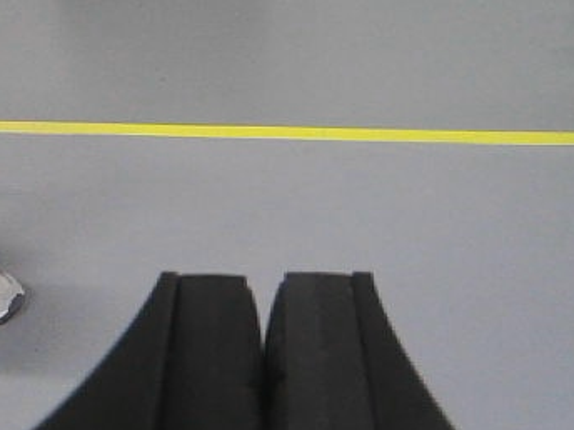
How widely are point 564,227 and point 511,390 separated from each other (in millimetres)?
433

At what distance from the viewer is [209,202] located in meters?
1.687

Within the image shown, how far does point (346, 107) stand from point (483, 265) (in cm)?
63.5

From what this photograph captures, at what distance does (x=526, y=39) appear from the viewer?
225.2cm

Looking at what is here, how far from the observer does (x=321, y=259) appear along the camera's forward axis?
1529mm

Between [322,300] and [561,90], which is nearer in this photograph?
[322,300]

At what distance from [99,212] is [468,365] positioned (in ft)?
2.579

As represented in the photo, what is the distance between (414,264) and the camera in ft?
4.953

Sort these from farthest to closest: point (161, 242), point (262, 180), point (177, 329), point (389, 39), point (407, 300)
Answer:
1. point (389, 39)
2. point (262, 180)
3. point (161, 242)
4. point (407, 300)
5. point (177, 329)

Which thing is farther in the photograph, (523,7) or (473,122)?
(523,7)

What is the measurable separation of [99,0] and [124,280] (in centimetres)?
142.8

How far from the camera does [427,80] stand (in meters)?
2.074

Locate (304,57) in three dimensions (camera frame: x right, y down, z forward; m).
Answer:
(0.049, -0.430, 2.216)

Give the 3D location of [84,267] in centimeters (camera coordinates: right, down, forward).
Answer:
(-37.4, 9.6, 153.7)

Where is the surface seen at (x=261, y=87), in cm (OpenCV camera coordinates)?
(-6.6, -32.7, 208.9)

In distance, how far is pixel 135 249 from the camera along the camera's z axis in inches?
61.93

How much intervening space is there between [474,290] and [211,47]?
1.171 metres

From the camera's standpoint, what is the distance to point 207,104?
79.79 inches

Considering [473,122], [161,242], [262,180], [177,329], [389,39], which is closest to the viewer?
[177,329]

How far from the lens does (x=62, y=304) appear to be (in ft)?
4.785

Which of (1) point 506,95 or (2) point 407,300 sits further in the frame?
(1) point 506,95

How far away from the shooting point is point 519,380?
50.67 inches
